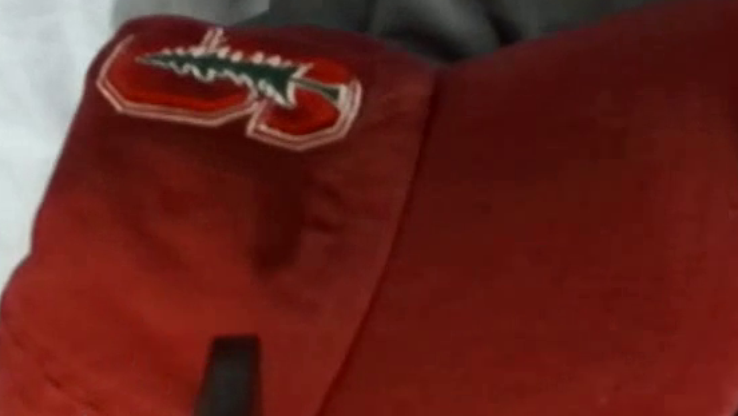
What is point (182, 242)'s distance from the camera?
0.20 m

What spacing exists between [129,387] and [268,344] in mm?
30

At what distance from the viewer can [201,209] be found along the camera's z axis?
0.649 ft

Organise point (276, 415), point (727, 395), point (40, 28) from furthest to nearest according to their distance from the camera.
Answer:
point (40, 28)
point (276, 415)
point (727, 395)

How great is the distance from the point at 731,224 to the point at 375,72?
0.09 metres

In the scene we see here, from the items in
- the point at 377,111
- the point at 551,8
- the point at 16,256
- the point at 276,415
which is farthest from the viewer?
the point at 16,256

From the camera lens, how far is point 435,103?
212 millimetres

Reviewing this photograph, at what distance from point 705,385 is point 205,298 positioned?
94 millimetres

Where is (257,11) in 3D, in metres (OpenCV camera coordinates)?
(-0.032, -0.055, 0.280)

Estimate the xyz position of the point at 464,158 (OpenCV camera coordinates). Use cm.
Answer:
(1.9, -1.0, 19.6)

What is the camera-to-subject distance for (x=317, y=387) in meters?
0.18

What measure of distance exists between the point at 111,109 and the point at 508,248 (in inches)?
3.52

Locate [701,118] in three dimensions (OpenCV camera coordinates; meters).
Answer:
(0.059, -0.016, 0.178)

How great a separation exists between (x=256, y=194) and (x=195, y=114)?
0.02 meters

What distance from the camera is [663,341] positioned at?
6.61 inches

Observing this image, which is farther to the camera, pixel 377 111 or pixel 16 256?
pixel 16 256

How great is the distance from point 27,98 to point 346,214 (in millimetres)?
174

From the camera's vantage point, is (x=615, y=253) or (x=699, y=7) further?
(x=699, y=7)

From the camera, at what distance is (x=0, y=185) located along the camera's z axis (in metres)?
0.36

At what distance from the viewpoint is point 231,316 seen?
0.19 metres

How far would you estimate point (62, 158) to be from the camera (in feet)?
0.68

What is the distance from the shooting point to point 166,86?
0.21 meters

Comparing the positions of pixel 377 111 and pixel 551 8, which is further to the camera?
pixel 551 8
